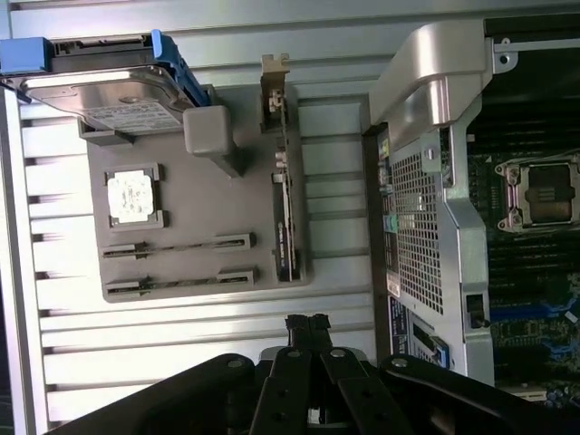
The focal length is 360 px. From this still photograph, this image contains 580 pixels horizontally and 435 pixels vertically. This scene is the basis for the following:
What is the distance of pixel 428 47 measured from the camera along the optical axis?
0.205 metres

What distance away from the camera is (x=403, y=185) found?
289mm

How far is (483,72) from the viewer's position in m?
0.205

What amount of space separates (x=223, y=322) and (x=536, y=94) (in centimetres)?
38.1

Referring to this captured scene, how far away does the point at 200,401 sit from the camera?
0.291 ft

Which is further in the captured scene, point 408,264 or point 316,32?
point 316,32

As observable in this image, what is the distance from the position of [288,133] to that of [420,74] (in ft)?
0.569

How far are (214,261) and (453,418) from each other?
0.297m

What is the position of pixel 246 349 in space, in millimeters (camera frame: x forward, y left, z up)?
(374, 45, -134)

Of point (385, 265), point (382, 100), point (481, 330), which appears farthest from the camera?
point (385, 265)

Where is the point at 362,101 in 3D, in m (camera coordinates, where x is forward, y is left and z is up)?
(0.370, -0.076, 0.125)

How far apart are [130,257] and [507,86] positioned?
37.8 centimetres

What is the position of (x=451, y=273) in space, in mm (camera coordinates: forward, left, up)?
(215, -98, -31)

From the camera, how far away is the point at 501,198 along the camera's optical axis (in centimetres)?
35.4

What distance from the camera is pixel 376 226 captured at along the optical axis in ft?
1.167

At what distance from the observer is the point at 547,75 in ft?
0.889

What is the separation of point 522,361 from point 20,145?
56.2 centimetres

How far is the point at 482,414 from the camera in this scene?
8.0 cm

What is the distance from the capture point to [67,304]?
14.65 inches

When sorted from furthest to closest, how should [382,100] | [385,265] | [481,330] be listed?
1. [385,265]
2. [382,100]
3. [481,330]

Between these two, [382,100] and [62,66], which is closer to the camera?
[62,66]

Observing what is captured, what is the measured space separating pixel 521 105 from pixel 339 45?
191mm
